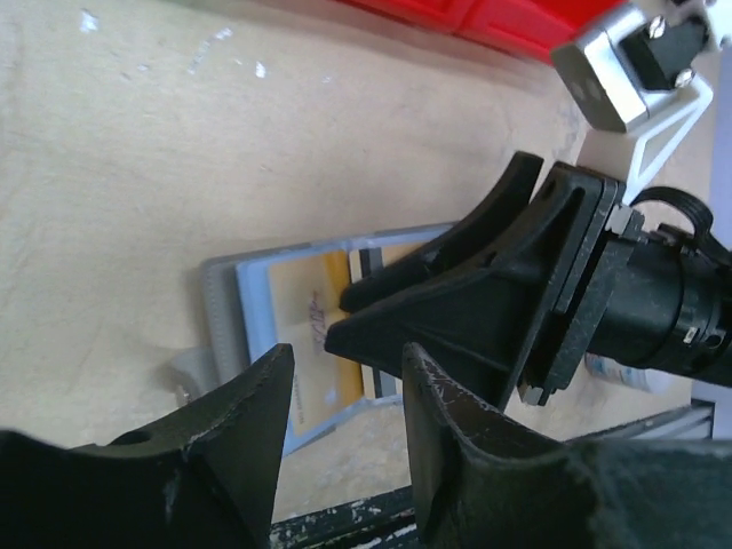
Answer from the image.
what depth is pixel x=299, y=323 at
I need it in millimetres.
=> 224 mm.
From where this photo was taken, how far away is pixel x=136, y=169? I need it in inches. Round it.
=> 7 in.
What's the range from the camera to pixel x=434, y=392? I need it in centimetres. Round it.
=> 10 cm.
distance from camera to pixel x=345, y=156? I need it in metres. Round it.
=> 0.25 m.
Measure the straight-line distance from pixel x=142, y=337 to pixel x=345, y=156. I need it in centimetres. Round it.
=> 14 cm.
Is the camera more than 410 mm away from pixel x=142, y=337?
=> No.
